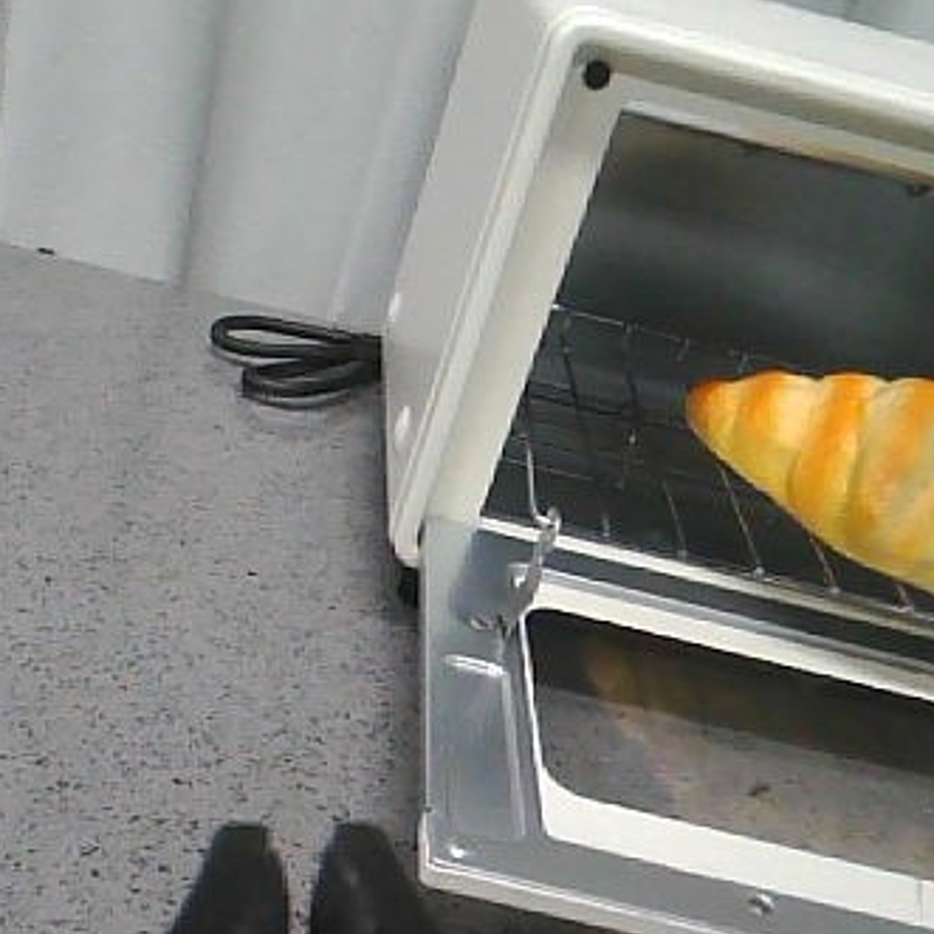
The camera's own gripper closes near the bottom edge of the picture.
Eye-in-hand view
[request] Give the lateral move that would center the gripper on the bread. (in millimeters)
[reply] 177mm right.
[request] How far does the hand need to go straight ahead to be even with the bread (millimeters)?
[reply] 288mm.
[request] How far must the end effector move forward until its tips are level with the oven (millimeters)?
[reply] 282mm.
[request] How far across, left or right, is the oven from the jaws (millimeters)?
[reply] 191mm right.
